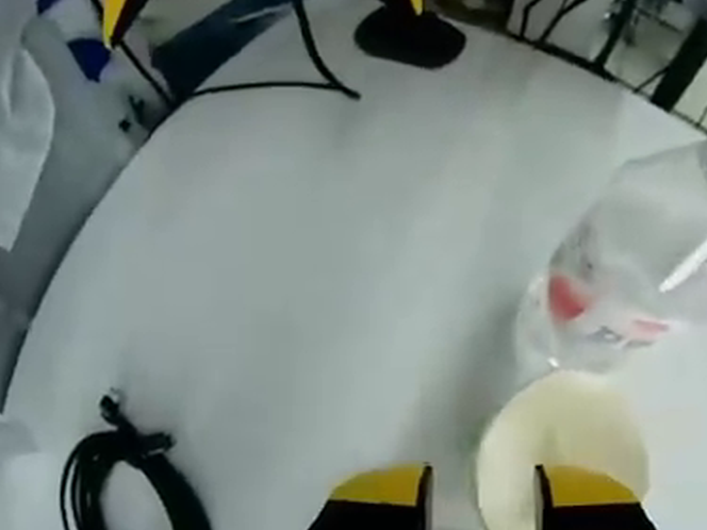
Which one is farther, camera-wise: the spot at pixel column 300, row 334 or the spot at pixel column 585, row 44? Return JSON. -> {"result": "spot at pixel column 585, row 44"}
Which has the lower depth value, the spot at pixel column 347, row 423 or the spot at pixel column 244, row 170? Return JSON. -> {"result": "spot at pixel column 347, row 423"}
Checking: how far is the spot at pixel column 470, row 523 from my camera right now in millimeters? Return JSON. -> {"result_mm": 163}
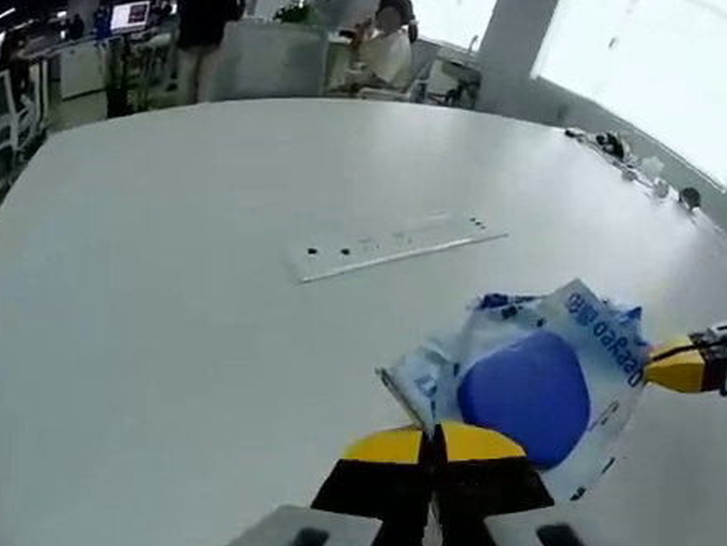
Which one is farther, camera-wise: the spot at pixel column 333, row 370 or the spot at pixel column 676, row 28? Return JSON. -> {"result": "spot at pixel column 676, row 28"}
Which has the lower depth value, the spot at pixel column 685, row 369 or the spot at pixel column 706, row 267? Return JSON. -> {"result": "spot at pixel column 685, row 369"}
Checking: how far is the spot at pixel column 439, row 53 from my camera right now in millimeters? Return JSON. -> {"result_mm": 2736}
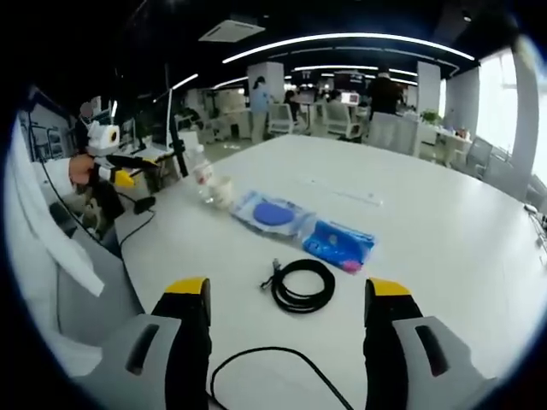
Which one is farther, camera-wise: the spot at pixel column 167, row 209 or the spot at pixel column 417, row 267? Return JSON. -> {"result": "spot at pixel column 167, row 209"}
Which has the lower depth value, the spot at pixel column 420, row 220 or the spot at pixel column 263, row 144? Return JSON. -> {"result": "spot at pixel column 420, row 220"}
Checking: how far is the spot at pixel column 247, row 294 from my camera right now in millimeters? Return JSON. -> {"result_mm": 275}
